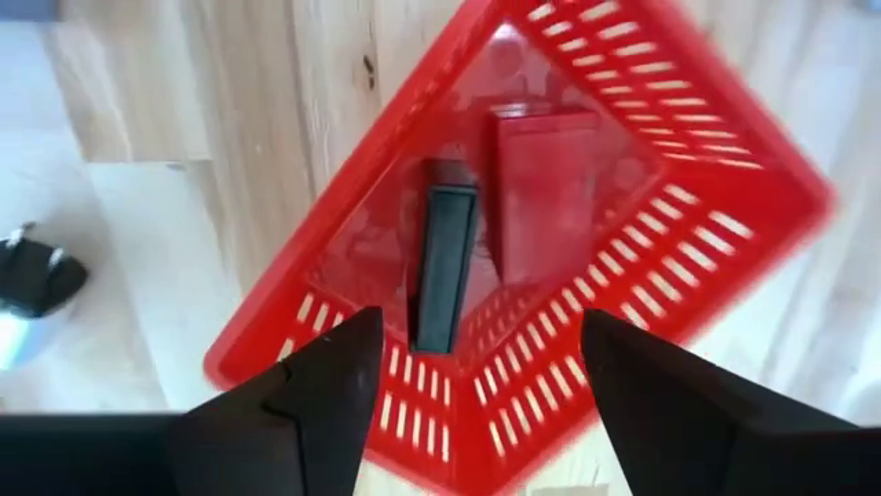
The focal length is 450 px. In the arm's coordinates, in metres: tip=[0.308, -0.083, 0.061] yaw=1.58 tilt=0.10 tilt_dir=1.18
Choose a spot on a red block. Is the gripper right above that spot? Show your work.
Red block: pixel (543, 193)
Going straight down, the gripper lands at: (463, 264)
Error right in the image ≈ 0.030 m
Error up in the image ≈ 0.018 m
Image right, in the arm's axes = (cos(yaw), sin(yaw)) = (cos(1.58), sin(1.58)) = (-0.009, 1.000)
Image up, in the arm's axes = (-sin(yaw), cos(yaw)) = (-1.000, -0.009)
Move = error right × image right + error up × image up = 0.030 × (-0.009, 1.000) + 0.018 × (-1.000, -0.009) = (-0.018, 0.030) m
New position = tip + move = (0.308, -0.083) + (-0.018, 0.030) = (0.290, -0.053) m
Distance to move = √((-0.018)² + 0.030²) = 0.035 m
Lined up (within 0.02 m)? 0.035 ≥ 0.02, so no
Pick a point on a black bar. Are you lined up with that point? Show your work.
Black bar: pixel (443, 269)
Going straight down, the gripper lands at: (463, 264)
Error right in the image ≈ -0.006 m
Error up in the image ≈ -0.001 m
Image right, in the arm's axes = (cos(yaw), sin(yaw)) = (cos(1.58), sin(1.58)) = (-0.009, 1.000)
Image up, in the arm's axes = (-sin(yaw), cos(yaw)) = (-1.000, -0.009)
Move = error right × image right + error up × image up = -0.006 × (-0.009, 1.000) + (-0.001) × (-1.000, -0.009) = (0.001, -0.006) m
New position = tip + move = (0.308, -0.083) + (0.001, -0.006) = (0.309, -0.089) m
Distance to move = √(0.001² + (-0.006)²) = 0.006 m
Lined up (within 0.02 m)? 0.006 < 0.02, so yes
